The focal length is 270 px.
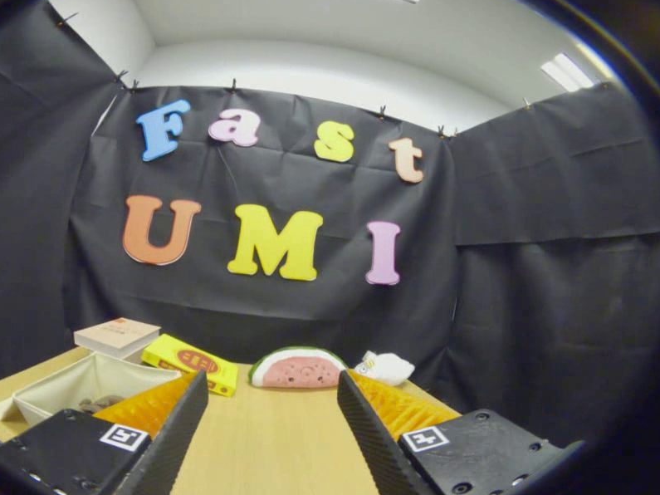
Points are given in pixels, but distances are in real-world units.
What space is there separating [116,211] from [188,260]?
451 millimetres

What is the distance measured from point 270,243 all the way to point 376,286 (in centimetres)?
50.3

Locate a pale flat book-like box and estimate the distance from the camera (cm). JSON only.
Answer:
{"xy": [116, 336], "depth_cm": 52.2}

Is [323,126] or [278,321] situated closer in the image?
[278,321]

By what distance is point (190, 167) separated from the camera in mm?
1034

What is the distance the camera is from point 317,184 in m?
1.169

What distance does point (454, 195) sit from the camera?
4.557ft

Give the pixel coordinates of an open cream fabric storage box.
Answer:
(77,387)

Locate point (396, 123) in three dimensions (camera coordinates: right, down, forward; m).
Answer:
(0.430, -0.845, 1.412)

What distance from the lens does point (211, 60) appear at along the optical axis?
1.175 meters

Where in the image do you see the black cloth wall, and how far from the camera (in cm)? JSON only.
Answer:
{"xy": [261, 316], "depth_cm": 99.3}

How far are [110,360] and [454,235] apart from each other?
1514 mm

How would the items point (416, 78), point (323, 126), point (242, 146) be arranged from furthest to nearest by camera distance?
point (416, 78) > point (323, 126) > point (242, 146)

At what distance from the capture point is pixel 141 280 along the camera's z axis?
2.889 ft

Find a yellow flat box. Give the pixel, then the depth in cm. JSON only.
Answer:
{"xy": [189, 362], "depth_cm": 58.8}

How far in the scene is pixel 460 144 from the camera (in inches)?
55.21

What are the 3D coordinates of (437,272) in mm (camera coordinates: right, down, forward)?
(547, 135, 1264)

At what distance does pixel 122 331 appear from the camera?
573 millimetres

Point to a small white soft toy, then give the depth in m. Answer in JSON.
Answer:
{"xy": [384, 366], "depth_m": 0.762}

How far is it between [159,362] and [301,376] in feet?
1.309

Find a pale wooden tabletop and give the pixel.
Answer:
(268,458)

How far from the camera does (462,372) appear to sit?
1067 millimetres

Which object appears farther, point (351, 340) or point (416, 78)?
point (416, 78)
